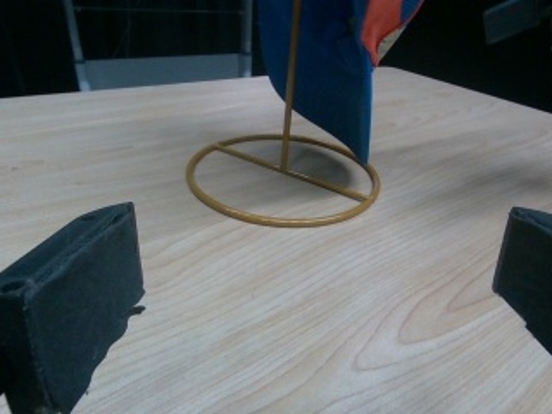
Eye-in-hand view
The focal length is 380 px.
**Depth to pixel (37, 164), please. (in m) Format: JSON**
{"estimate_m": 0.307}

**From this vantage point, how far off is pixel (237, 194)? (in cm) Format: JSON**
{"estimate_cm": 28.6}

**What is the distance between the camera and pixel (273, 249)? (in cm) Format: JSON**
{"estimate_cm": 23.2}

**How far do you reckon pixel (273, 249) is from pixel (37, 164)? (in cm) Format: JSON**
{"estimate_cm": 21.6}

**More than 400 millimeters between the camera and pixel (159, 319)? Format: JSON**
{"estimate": false}

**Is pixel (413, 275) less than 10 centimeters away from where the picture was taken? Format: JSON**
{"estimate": false}

